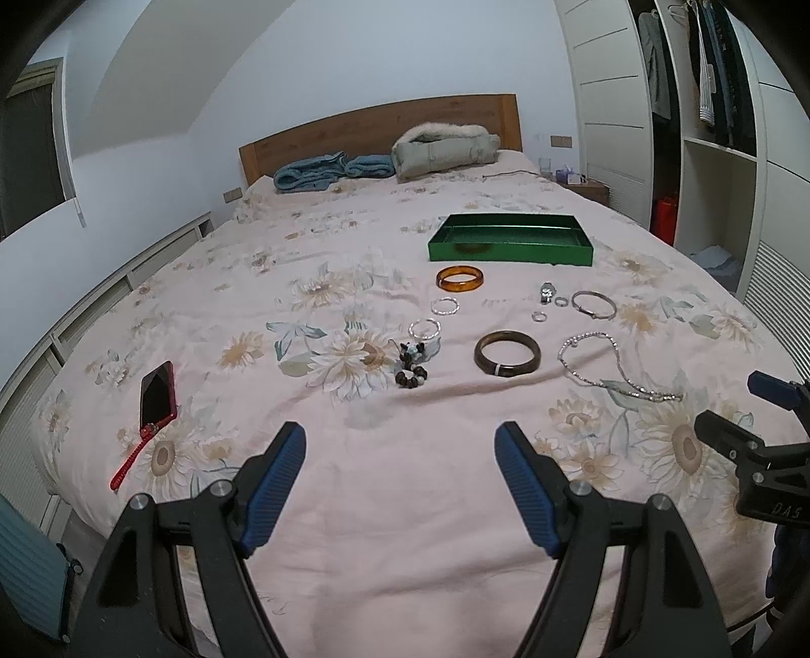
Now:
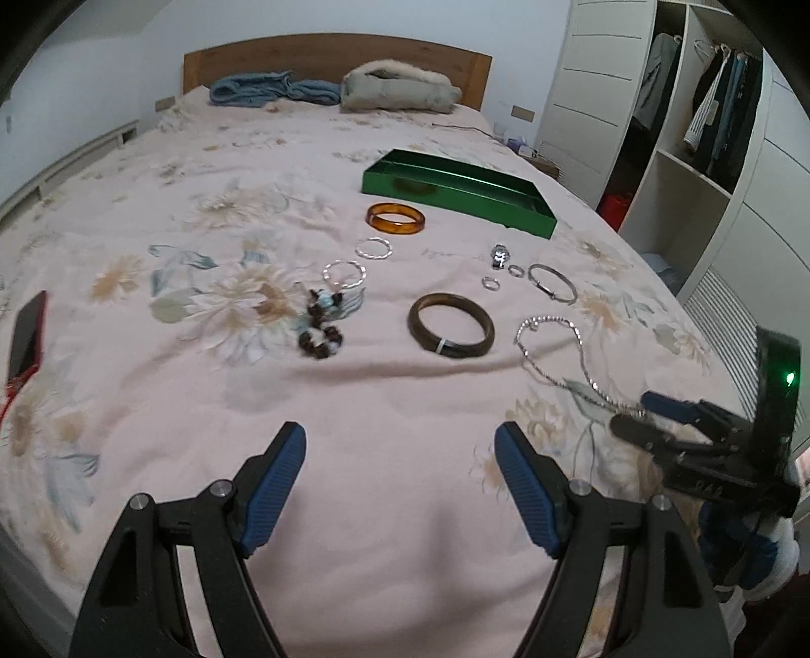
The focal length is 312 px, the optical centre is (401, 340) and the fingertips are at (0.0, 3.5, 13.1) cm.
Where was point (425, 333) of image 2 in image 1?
[486, 362]
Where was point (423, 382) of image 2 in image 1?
[486, 396]
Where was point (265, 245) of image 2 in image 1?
[361, 315]
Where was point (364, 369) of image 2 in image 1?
[443, 391]
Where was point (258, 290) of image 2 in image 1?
[362, 348]
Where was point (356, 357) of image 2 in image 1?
[437, 384]
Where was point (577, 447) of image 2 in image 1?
[612, 431]
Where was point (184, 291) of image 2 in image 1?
[305, 354]
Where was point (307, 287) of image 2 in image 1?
[398, 342]
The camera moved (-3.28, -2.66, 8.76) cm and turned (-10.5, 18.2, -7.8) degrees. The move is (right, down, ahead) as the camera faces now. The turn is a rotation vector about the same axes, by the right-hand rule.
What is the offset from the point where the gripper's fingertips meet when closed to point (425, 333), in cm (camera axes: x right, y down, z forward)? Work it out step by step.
Match in image 1: (486, 362)
Lens distortion: too large to triangulate
Depth ~ 24.1 cm
Right of the camera = (x - centre x) * depth / focal length = (425 - 401) * 24.1 / 312 = 1.9 cm
Down from the camera = (y - centre y) * depth / focal length = (333 - 340) * 24.1 / 312 = -0.5 cm
Offset = (right, down, depth) - fingertips = (1.9, -0.5, 24.1) - (0.0, 3.5, 13.1) = (1.9, -4.0, 11.0) cm
Between the fingers? no
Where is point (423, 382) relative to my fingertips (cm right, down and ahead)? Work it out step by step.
Match in image 1: (486, 396)
Lens distortion: too large to triangulate
Depth ~ 21.7 cm
Right of the camera = (x - centre x) * depth / focal length = (423 - 401) * 21.7 / 312 = 1.5 cm
Down from the camera = (y - centre y) * depth / focal length = (382 - 340) * 21.7 / 312 = 2.9 cm
Offset = (right, down, depth) - fingertips = (1.5, 2.9, 21.7) - (0.0, 3.5, 13.1) = (1.5, -0.6, 8.6) cm
Between the fingers? no
